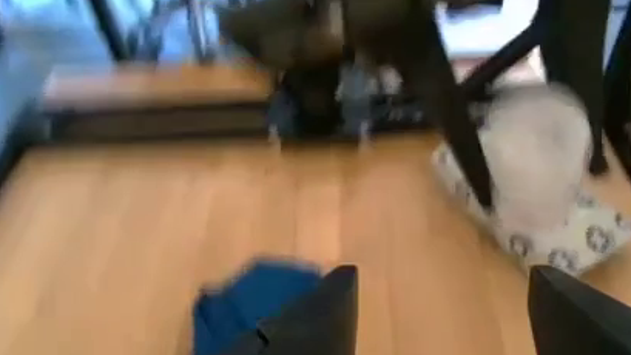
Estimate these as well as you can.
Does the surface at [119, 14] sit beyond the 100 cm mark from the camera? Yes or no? Yes
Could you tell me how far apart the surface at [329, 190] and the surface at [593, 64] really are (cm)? 41.7 cm
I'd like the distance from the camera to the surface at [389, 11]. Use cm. 16.8 cm
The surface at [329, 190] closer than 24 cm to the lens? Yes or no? No
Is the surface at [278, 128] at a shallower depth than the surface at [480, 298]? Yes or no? No
